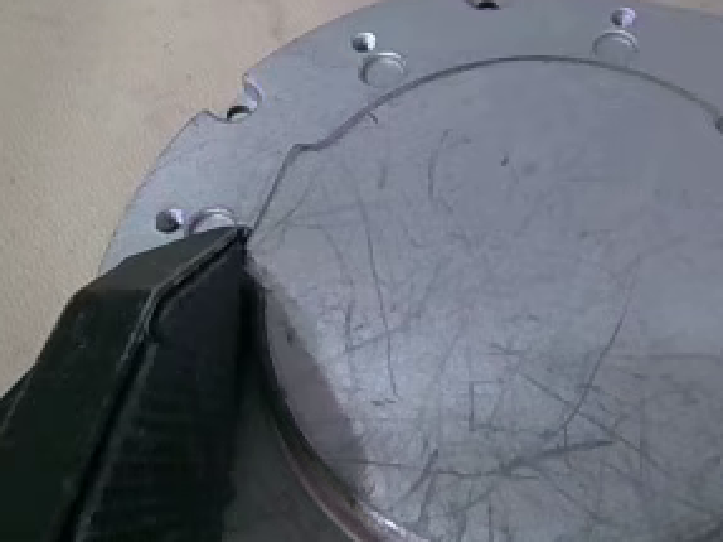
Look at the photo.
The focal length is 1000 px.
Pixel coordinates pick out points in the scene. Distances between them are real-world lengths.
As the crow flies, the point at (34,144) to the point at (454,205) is 3.2 inches.
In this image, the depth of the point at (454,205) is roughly 4.1 inches.
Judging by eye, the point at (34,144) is 6.1 inches from the camera.
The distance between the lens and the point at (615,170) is 4.1 inches.
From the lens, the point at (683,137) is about 4.1 inches away.
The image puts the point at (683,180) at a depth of 4.0 inches.
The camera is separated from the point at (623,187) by 4.0 inches.
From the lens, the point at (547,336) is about 3.7 inches away.
